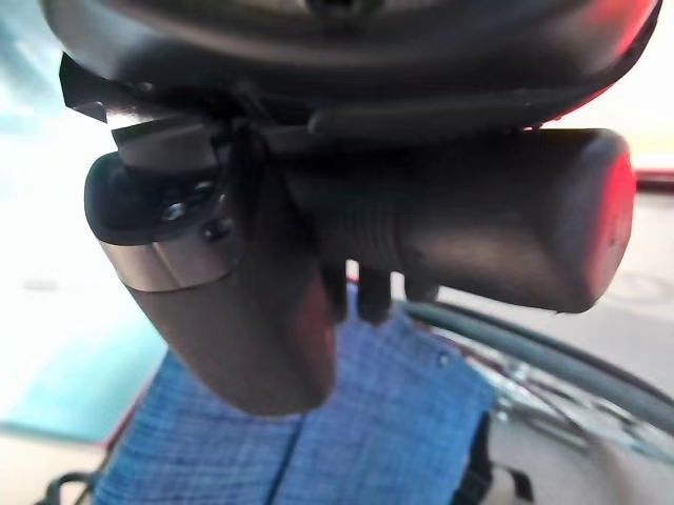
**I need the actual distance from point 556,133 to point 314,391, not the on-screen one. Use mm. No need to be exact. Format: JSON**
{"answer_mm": 74}

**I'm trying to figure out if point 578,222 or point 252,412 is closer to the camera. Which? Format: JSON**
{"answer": "point 578,222"}

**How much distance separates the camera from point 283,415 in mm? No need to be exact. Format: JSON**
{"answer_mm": 82}

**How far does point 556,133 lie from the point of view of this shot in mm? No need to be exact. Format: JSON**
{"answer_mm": 50}

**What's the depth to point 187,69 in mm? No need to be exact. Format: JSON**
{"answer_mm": 46}

